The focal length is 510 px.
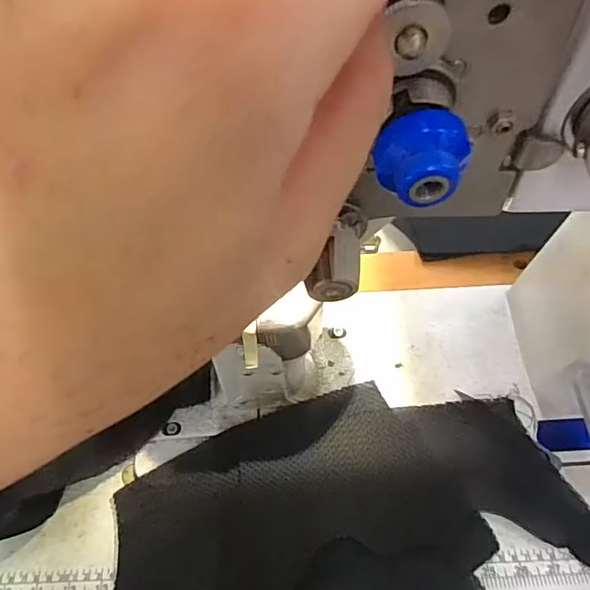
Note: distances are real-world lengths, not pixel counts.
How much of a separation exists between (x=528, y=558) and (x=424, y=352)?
18.8 cm

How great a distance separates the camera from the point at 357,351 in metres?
0.483

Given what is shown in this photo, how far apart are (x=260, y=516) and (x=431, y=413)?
0.575ft

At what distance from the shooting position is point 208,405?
45.0 centimetres

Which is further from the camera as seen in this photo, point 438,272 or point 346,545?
point 438,272

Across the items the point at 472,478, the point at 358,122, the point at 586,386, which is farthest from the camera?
the point at 472,478

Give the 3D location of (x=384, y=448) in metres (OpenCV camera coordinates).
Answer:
(0.076, 0.134, 0.437)

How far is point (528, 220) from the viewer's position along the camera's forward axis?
0.499m

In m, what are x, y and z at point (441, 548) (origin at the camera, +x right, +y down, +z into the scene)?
(0.117, 0.204, 0.401)

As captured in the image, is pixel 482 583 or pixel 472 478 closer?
pixel 482 583

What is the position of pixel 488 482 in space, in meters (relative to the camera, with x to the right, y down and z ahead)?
(0.162, 0.159, 0.427)

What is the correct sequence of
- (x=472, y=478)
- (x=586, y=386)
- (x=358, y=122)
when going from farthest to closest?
(x=472, y=478), (x=586, y=386), (x=358, y=122)

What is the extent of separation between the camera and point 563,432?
0.448 m

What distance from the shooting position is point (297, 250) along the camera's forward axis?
0.256 feet

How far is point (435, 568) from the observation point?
393 millimetres

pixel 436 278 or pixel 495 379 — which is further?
pixel 436 278

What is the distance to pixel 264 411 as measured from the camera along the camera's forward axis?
45.1cm

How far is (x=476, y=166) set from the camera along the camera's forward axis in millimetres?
174

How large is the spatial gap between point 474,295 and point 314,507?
0.848 ft

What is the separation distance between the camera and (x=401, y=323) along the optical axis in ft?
1.633

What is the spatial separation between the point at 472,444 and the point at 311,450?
141 millimetres

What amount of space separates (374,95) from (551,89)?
0.302 feet
